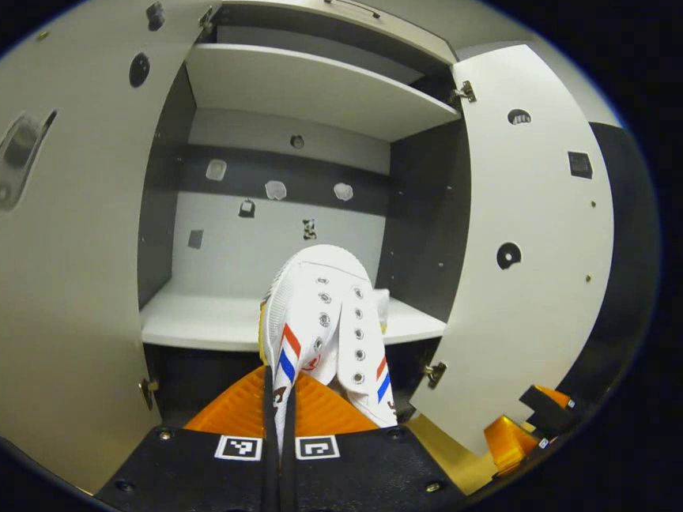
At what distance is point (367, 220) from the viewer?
577 millimetres

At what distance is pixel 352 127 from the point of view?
19.68 inches

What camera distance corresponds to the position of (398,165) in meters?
0.554

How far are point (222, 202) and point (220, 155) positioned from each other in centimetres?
11.0

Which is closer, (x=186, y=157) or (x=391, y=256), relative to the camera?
(x=186, y=157)

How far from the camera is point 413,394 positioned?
0.396 metres

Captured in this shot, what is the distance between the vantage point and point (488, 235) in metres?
0.336

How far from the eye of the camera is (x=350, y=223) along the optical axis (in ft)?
1.835

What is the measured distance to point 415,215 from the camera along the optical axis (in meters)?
0.504

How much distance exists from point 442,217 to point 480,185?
0.106m

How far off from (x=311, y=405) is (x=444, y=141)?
511 mm

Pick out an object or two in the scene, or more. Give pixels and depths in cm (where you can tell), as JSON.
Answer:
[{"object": "open shoe cabinet", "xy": [318, 86], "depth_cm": 34.0}, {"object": "white shoe", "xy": [328, 328]}]

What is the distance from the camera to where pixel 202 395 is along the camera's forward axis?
0.321m

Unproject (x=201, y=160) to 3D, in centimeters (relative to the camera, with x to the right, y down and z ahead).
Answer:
(-25.8, -21.3, 39.8)

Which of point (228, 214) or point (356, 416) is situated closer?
point (356, 416)

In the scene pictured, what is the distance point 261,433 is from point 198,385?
1.270ft

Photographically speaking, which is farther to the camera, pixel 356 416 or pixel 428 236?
pixel 428 236

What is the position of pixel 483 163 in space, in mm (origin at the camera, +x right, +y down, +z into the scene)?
(241, -162, 337)
